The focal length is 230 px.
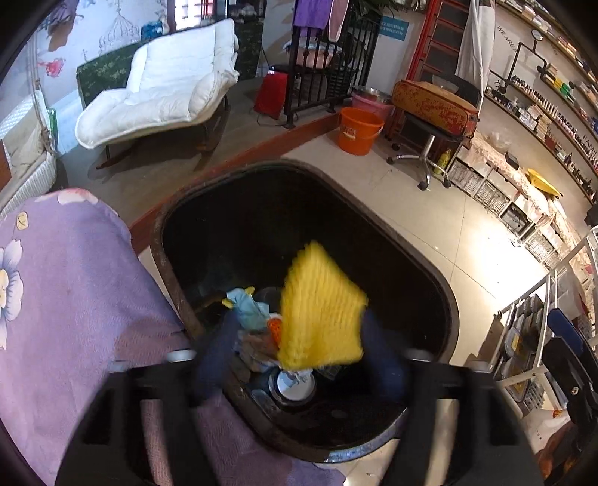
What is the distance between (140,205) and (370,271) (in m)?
0.942

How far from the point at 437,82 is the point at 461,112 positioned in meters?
0.434

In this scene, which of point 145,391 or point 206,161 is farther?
point 206,161

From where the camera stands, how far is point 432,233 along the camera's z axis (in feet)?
3.593

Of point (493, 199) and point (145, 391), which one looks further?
point (493, 199)

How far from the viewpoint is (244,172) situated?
260 millimetres

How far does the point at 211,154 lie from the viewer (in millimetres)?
1029

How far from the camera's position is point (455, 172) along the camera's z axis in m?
1.367

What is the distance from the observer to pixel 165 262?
17.2 cm

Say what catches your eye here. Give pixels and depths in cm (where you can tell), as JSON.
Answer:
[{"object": "purple flowered cloth", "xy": [67, 299]}, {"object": "orange bucket", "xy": [359, 131], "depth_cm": 126.7}, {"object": "dark brown trash bin", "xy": [447, 299], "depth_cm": 18.5}, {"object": "white lounge chair", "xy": [165, 90], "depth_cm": 84.3}, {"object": "yellow foam fruit net", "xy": [321, 314]}, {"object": "swivel stool", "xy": [434, 131], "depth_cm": 103.0}]

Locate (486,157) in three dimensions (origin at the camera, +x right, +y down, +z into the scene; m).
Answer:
(1.285, -0.651, 1.095)

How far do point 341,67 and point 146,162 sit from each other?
1.458 meters

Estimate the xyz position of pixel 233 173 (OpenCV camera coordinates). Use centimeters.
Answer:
(-8.0, -9.3, 25.4)

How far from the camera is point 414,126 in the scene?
56.36 inches

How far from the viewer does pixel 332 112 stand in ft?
4.960

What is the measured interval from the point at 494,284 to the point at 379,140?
1372mm

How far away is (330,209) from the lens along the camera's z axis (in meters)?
0.273

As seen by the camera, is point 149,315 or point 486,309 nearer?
point 149,315
